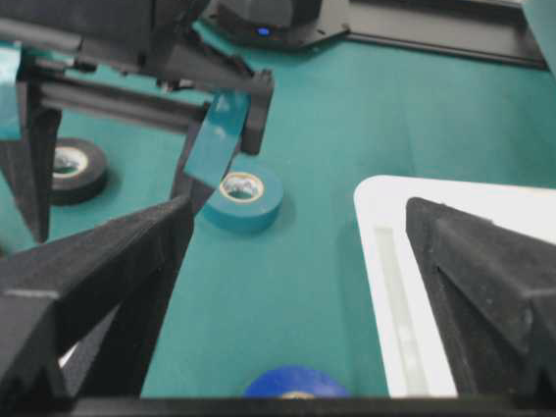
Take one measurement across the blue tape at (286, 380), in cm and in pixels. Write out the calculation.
Actual size ≈ 1.6 cm
Opposite edges: (296, 366), (296, 391)
Size in the image = 391 - 366 = 25 px
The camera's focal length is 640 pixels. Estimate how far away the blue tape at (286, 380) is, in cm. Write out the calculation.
Distance = focal length · actual size / size in the image = 640 · 1.6 / 25 = 41.0 cm
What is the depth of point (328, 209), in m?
0.538
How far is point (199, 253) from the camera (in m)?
0.475
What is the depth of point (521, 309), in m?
0.090
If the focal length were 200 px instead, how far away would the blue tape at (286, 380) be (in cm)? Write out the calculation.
Distance = focal length · actual size / size in the image = 200 · 1.6 / 25 = 12.8 cm
